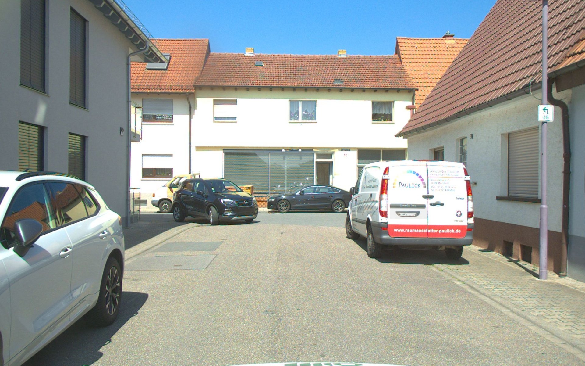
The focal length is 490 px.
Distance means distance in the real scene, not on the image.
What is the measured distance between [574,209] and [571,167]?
0.66 m

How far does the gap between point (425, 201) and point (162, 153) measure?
2126 centimetres

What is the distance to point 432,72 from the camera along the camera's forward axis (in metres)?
30.5

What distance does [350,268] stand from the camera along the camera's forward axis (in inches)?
339

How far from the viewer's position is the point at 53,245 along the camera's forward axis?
12.8 feet

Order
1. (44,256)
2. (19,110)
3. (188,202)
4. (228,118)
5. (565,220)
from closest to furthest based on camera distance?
(44,256) → (565,220) → (19,110) → (188,202) → (228,118)

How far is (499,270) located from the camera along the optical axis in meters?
8.75

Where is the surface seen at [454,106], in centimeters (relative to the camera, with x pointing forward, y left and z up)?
(1350, -432, 192)

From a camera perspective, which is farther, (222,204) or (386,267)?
(222,204)

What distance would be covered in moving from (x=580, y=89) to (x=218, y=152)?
21.8m

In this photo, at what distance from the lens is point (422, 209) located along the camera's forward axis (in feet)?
29.8

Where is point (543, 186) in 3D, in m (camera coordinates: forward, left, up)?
(9.04, -4.53, -0.11)

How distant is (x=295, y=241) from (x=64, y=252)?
854 centimetres

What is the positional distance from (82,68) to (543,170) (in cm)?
1088

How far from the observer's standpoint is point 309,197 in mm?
25097

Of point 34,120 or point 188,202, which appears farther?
point 188,202

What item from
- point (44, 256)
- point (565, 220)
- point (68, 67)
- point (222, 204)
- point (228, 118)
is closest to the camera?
point (44, 256)

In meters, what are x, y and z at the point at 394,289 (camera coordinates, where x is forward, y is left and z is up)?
(6.96, -1.37, -1.48)

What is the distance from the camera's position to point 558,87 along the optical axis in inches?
326

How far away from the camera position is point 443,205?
9120 millimetres

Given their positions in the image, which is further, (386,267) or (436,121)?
(436,121)

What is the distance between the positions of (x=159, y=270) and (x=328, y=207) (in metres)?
17.1

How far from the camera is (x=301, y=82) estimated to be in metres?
28.2
